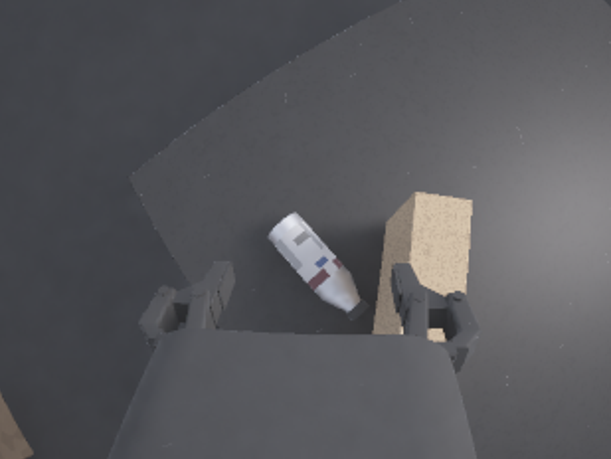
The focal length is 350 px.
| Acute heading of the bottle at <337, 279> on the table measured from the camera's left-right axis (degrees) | 49 |
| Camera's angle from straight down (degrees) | 9 |
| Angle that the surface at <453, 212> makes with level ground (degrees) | 0 |
